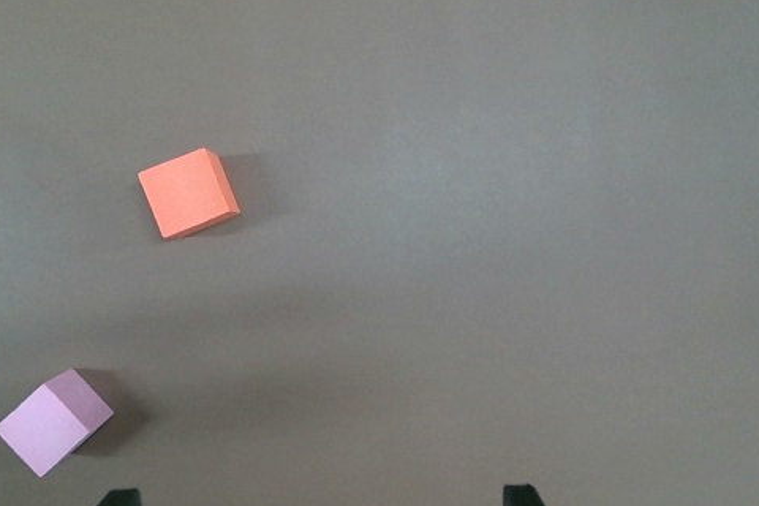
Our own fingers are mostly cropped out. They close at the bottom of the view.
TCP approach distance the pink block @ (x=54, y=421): 14in.
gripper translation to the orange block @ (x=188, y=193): 5in to the left, 3in up and 15in forward.
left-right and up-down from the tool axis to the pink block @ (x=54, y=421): 10in to the left and 4in down.
